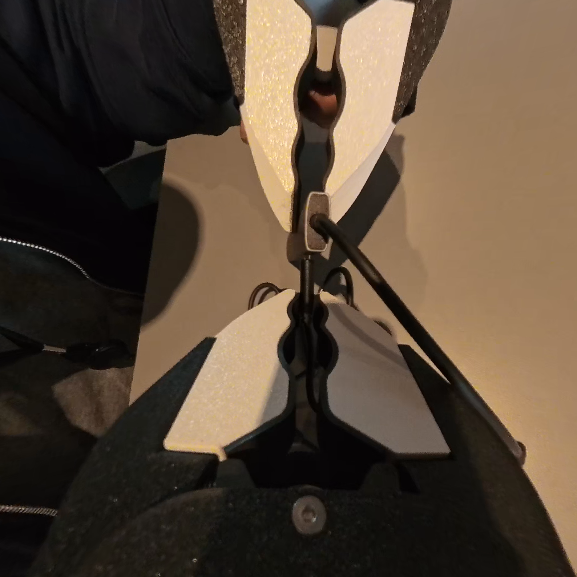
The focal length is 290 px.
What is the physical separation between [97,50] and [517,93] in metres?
0.322

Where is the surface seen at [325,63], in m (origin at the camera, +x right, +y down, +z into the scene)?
(0.018, -0.105, 0.146)

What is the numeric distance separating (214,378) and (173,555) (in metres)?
0.041

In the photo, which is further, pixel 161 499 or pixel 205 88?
pixel 205 88

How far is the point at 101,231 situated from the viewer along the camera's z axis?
11.51 inches

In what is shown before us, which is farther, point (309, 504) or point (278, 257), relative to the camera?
point (278, 257)

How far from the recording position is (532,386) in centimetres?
15.5

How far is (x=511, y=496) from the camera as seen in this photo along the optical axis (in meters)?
0.051

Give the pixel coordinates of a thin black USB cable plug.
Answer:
(307, 274)

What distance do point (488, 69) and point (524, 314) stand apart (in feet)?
0.659

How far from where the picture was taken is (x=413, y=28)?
119 mm

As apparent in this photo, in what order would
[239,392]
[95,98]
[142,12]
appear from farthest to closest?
[95,98] > [142,12] > [239,392]

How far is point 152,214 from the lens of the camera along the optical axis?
42.2 centimetres

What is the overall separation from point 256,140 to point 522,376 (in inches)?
7.48

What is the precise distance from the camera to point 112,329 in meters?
0.279

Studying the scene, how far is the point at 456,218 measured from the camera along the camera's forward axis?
20.3 cm

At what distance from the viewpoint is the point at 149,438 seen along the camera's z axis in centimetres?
6.5

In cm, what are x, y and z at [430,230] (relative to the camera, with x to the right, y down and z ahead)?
(10.3, -4.0, 20.6)
